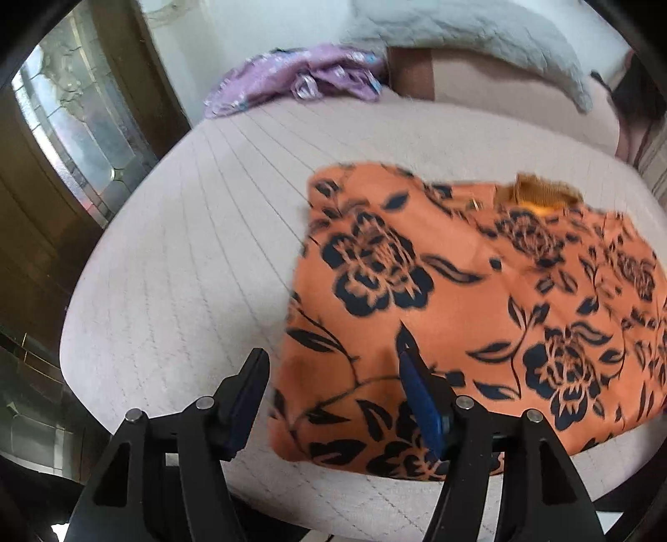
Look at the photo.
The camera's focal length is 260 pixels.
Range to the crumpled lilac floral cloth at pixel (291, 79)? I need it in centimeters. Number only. 41.9
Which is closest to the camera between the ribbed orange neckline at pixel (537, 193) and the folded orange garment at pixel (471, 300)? folded orange garment
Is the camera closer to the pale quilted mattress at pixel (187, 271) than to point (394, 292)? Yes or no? no
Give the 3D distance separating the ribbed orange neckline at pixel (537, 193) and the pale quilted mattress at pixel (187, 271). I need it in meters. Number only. 0.400
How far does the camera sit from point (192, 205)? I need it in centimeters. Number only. 30.8
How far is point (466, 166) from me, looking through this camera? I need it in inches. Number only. 11.0
